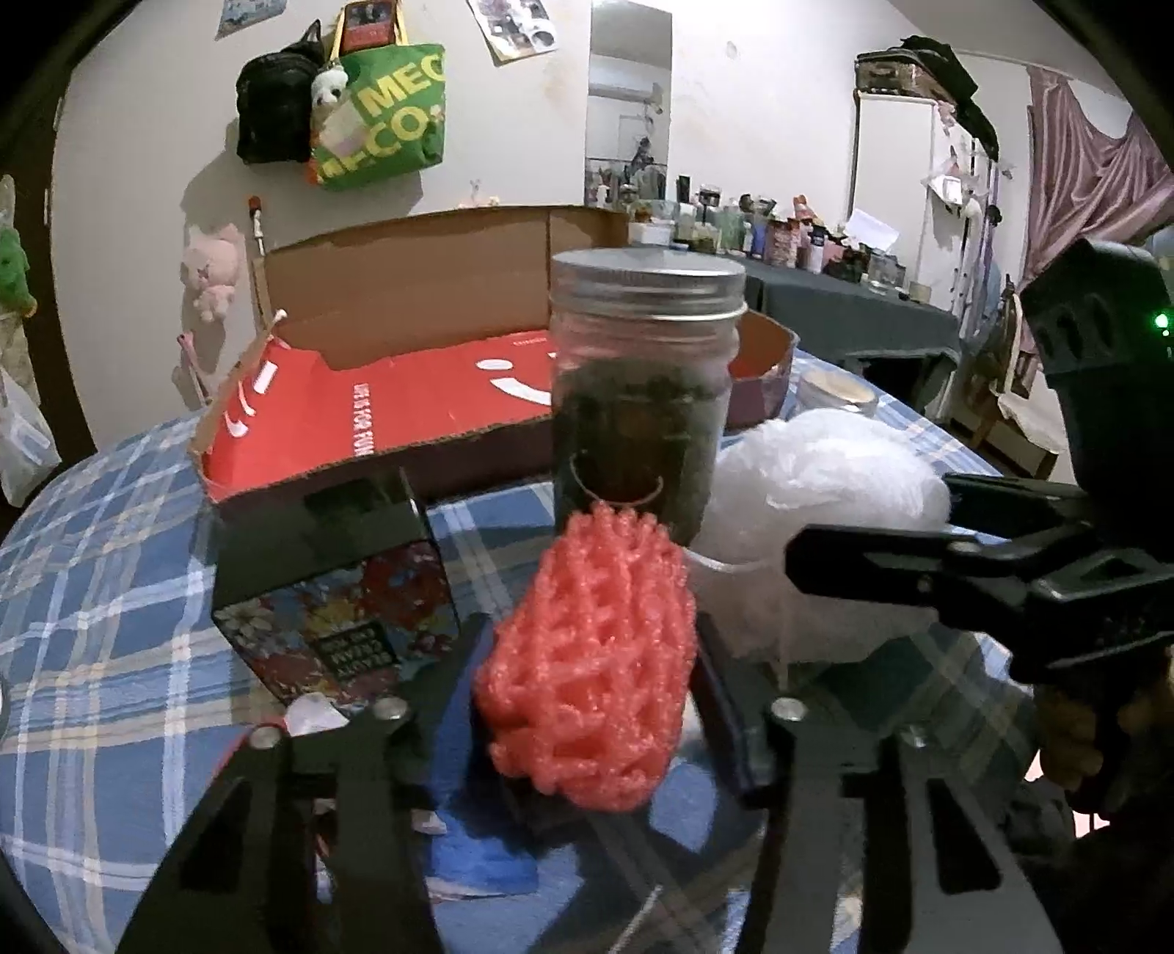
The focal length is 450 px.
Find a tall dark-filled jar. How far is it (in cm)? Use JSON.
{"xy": [642, 323], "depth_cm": 10.3}
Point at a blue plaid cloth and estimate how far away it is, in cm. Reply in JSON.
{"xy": [666, 872], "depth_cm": 9.4}
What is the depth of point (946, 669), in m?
0.141
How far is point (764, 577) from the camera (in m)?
0.121
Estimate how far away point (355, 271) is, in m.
0.332
